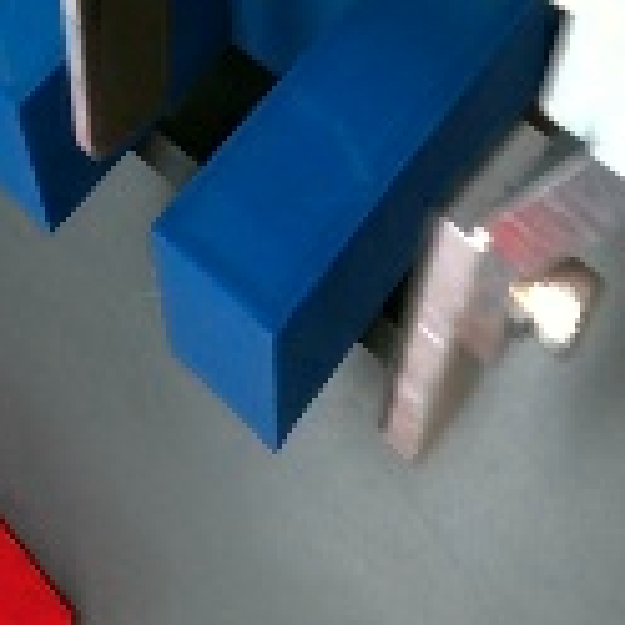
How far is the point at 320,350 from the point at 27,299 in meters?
0.160

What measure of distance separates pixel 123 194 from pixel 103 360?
4.3 centimetres

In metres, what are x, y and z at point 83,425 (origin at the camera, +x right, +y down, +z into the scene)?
(-0.079, 0.029, 0.264)

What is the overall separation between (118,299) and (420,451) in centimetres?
15.0

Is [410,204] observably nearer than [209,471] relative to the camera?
Yes

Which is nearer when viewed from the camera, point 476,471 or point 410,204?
point 410,204

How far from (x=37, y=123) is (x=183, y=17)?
4.4cm

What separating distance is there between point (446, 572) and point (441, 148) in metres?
0.093

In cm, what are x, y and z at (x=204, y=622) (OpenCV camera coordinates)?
(-3.4, 7.4, 24.3)

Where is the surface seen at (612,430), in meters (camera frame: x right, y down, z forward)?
(0.073, 0.022, 0.204)

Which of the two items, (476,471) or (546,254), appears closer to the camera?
(546,254)

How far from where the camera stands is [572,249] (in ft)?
0.366

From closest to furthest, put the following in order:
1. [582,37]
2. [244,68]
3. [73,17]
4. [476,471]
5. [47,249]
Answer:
[582,37]
[73,17]
[476,471]
[244,68]
[47,249]

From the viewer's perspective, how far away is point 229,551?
0.241 meters

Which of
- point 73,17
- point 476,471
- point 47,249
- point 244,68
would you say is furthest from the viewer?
point 47,249

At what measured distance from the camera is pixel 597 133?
0.351 ft

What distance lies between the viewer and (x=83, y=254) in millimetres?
268

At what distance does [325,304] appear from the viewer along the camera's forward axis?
14.8 cm

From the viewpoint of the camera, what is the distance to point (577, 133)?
11.0 centimetres

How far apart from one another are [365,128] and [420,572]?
102mm

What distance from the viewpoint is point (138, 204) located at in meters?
0.260

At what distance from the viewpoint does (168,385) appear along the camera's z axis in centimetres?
25.2

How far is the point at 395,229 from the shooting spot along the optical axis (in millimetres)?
163
